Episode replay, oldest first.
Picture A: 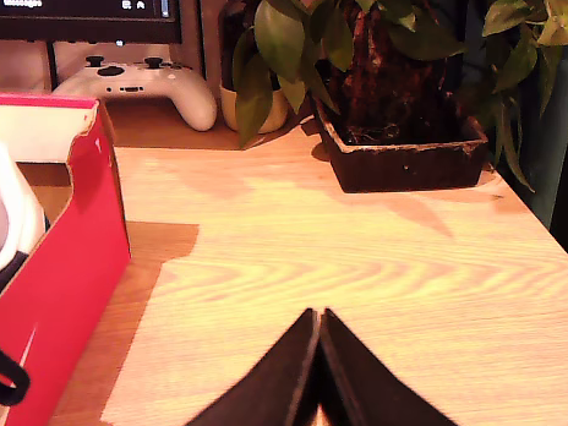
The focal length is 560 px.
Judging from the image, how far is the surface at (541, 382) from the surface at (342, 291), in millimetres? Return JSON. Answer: {"estimate_mm": 122}
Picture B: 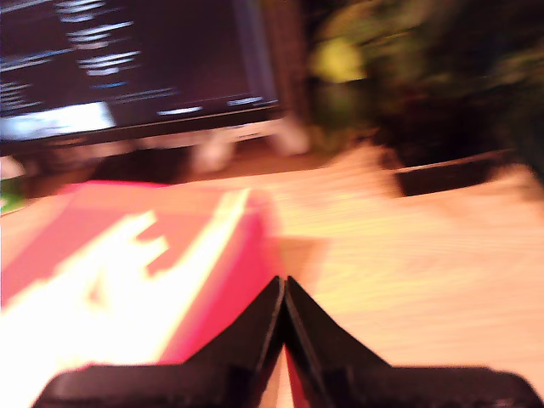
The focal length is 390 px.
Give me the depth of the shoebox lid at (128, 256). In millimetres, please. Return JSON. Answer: {"estimate_mm": 317}
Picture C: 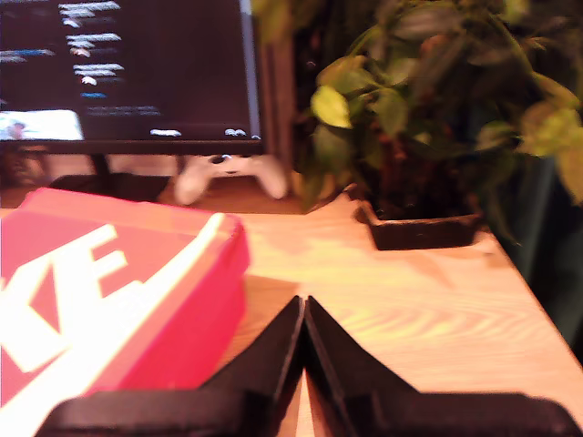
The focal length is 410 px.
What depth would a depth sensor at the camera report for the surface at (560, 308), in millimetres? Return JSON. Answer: {"estimate_mm": 662}
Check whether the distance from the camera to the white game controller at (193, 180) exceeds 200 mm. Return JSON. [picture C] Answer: {"estimate": true}
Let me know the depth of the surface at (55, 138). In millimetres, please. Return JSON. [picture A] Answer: {"estimate_mm": 281}
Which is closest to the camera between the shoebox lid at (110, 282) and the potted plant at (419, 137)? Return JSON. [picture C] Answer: {"estimate": "shoebox lid"}
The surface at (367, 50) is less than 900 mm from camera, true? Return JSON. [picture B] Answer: {"estimate": true}
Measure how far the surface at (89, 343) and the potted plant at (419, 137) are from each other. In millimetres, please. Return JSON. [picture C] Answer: {"estimate_mm": 346}
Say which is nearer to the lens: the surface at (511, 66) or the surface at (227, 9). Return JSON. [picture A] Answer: {"estimate": "surface at (511, 66)"}
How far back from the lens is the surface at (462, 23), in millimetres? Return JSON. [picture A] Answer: {"estimate_mm": 421}
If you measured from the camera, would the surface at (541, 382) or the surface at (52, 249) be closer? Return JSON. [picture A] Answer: {"estimate": "surface at (52, 249)"}
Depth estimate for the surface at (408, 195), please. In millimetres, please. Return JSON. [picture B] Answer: {"estimate_mm": 457}
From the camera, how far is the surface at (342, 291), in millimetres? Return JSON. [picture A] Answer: {"estimate_mm": 348}
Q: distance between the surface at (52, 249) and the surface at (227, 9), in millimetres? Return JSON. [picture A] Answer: {"estimate_mm": 334}
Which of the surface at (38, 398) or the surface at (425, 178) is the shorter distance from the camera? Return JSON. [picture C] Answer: {"estimate": "surface at (38, 398)"}
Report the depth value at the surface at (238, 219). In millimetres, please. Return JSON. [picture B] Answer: {"estimate_mm": 322}
